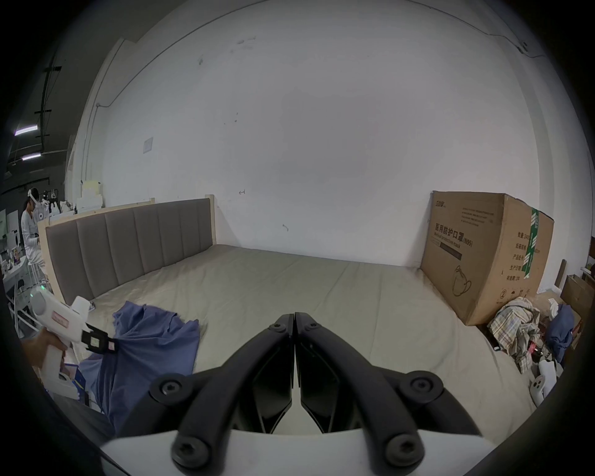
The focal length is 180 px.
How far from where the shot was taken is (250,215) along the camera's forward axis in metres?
1.203

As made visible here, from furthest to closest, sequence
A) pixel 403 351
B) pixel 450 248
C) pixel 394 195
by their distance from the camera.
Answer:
pixel 394 195
pixel 450 248
pixel 403 351

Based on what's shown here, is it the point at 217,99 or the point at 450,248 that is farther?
the point at 217,99

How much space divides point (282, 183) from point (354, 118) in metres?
0.621

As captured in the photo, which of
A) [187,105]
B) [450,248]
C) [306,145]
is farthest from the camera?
[187,105]

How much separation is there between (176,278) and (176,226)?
0.364 m

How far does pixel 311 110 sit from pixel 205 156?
87.2cm

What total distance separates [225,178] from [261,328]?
1093mm

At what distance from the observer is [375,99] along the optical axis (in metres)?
0.801

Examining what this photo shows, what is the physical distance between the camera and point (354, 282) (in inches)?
31.22

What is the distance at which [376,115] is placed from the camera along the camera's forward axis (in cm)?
83.2

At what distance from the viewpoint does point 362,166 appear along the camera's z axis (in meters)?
0.944

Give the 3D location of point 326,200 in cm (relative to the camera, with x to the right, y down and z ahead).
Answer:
(17.8, -23.0, 104.8)

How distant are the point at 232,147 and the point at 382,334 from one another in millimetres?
1382

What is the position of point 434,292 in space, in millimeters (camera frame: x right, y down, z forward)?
(669, 263, 667)

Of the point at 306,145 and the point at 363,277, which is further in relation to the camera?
the point at 306,145

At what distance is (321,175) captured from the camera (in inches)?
40.14

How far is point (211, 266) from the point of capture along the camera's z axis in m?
0.885

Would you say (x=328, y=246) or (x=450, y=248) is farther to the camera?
(x=328, y=246)

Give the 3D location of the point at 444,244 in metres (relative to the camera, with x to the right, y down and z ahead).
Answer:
(0.760, 0.033, 0.707)

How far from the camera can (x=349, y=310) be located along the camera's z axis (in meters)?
0.582

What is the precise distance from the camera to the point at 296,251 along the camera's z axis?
3.855 ft

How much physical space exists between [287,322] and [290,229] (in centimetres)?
106.2
